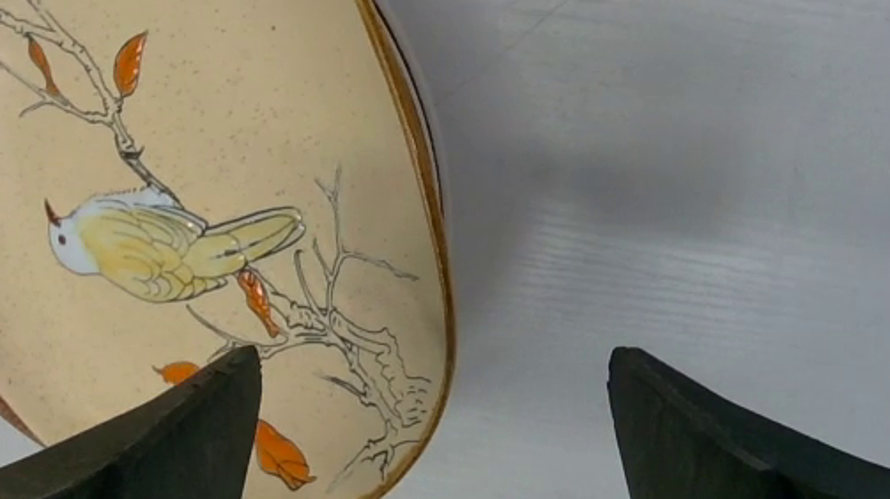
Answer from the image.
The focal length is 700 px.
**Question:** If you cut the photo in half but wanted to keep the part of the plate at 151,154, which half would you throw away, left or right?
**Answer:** right

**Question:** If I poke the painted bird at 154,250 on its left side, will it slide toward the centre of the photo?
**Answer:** yes

